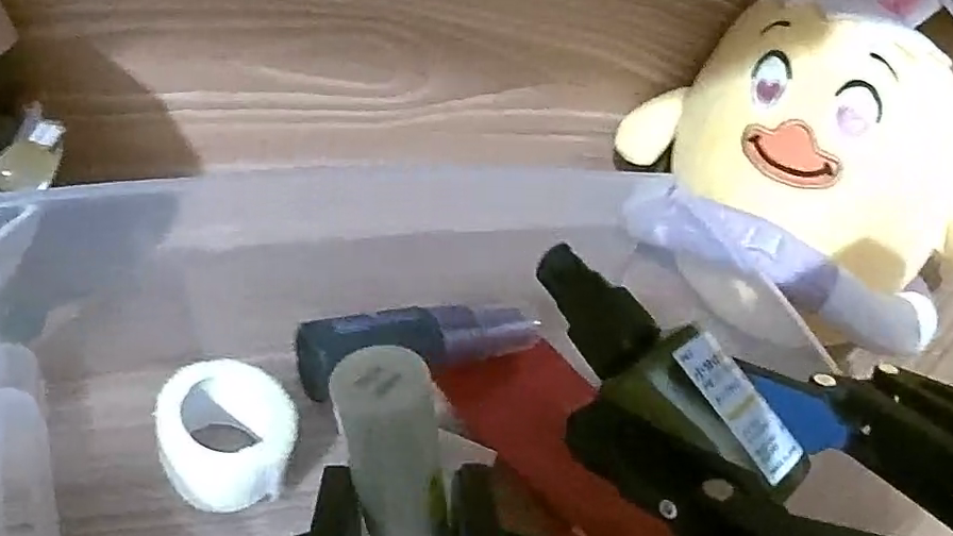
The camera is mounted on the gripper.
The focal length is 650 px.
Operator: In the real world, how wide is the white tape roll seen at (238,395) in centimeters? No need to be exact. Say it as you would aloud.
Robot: Four centimetres
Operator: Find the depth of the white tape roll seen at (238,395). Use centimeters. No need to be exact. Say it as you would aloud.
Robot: Eighteen centimetres
